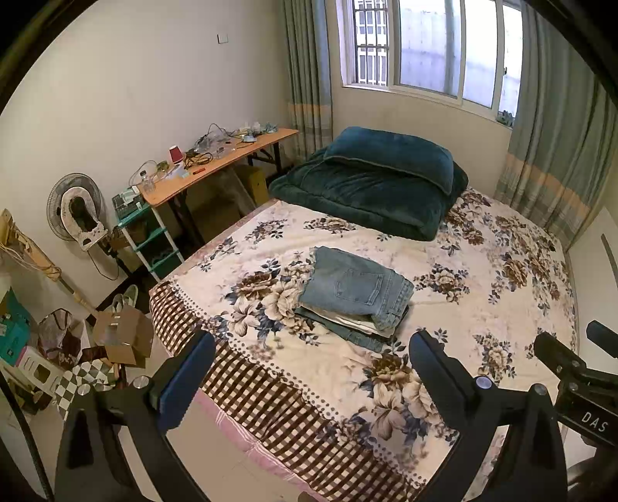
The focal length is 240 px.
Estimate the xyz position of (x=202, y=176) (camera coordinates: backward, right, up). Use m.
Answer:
(-1.192, -0.616, 0.489)

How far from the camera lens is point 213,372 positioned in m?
0.646

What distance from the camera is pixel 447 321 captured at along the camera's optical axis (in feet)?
2.364

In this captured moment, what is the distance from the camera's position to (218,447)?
31.23 inches

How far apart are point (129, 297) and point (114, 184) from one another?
2.784 ft

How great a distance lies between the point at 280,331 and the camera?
0.742 metres

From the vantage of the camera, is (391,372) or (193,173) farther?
(193,173)

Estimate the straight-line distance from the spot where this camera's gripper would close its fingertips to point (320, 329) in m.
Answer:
0.635

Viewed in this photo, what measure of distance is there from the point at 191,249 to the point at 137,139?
0.961 metres

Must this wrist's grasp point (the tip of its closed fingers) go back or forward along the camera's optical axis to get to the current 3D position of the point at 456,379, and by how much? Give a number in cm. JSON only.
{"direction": "back", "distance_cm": 5.4}

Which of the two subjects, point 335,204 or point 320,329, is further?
point 335,204

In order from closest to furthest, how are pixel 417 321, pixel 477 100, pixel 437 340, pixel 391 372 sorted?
pixel 391 372 < pixel 437 340 < pixel 417 321 < pixel 477 100

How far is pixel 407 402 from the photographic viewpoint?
0.553 metres

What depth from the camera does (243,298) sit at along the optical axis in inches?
33.30

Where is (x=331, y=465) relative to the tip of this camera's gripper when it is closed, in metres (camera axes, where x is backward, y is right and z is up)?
(-0.311, 0.055, -0.488)

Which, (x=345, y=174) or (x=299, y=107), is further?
(x=299, y=107)

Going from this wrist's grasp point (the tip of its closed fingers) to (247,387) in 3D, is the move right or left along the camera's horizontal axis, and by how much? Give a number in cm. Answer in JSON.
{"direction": "left", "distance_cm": 18.4}

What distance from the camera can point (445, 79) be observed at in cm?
114.6

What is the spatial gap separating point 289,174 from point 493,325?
4.131ft

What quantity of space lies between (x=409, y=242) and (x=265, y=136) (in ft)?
4.154

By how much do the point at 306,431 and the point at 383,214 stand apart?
2.942 feet

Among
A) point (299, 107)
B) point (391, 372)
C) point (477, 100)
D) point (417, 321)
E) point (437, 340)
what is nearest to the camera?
point (391, 372)

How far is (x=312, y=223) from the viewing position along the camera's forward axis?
43.93 inches

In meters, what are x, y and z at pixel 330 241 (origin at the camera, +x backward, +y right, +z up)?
(-1.022, 0.085, 0.092)

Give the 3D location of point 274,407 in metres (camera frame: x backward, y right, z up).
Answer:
(-0.575, -0.101, -0.408)

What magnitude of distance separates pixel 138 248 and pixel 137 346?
23.20 inches

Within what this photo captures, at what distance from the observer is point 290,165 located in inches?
93.33
